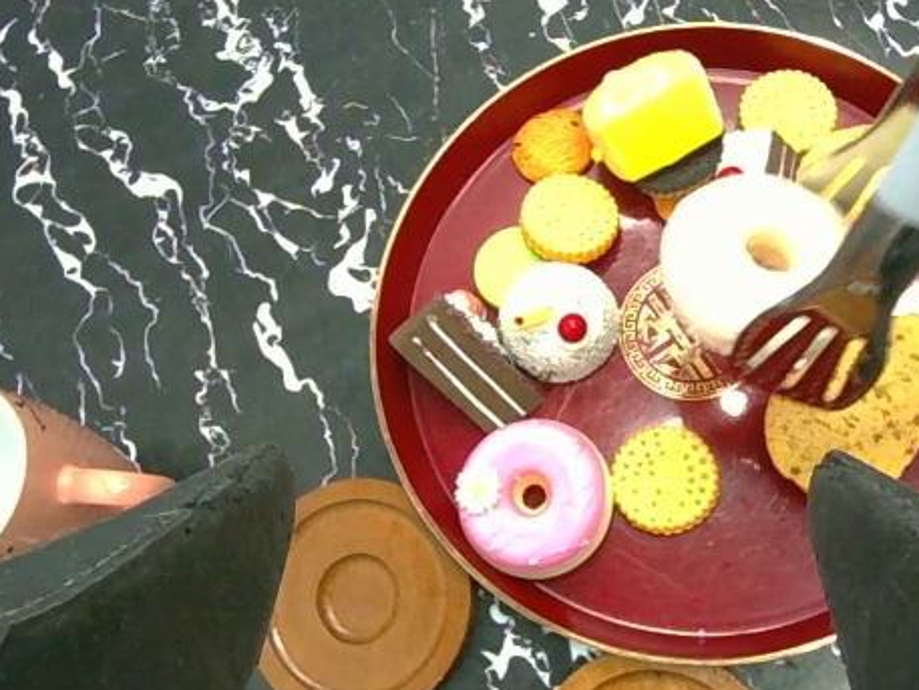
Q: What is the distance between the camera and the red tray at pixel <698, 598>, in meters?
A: 0.382 meters
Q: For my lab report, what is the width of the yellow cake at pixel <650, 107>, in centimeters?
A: 5.8 centimeters
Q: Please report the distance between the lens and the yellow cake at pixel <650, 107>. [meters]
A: 0.395 meters
